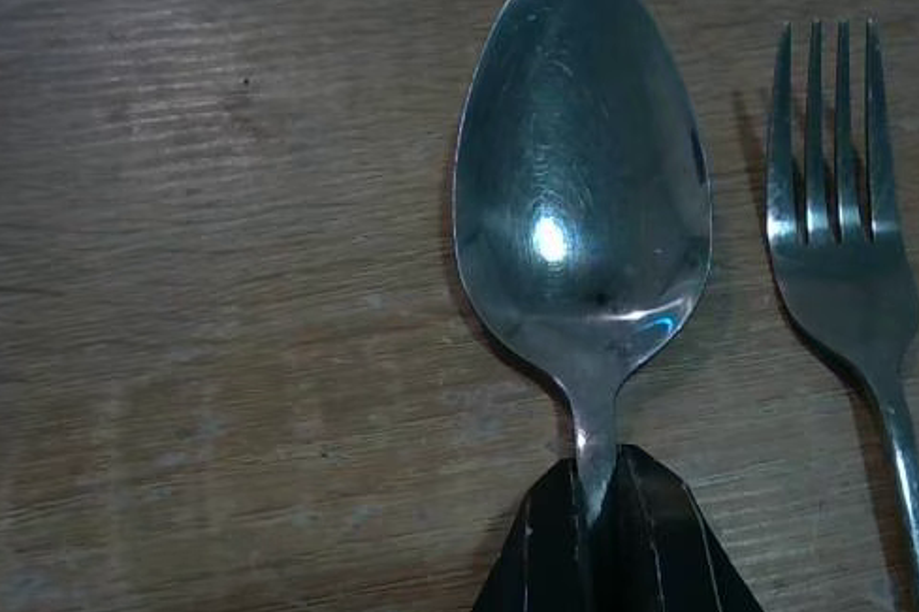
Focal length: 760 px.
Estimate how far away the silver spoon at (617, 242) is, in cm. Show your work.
Real span ≈ 3.8 cm
Opposite edges: (452, 242), (710, 242)
Apparent span = 710 − 452 = 258 px
Depth = focal length × real span / apparent span = 760 × 3.8 / 258 = 11.2 cm
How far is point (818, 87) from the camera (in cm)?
13.2
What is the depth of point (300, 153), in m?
0.12
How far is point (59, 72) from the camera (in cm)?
12.6
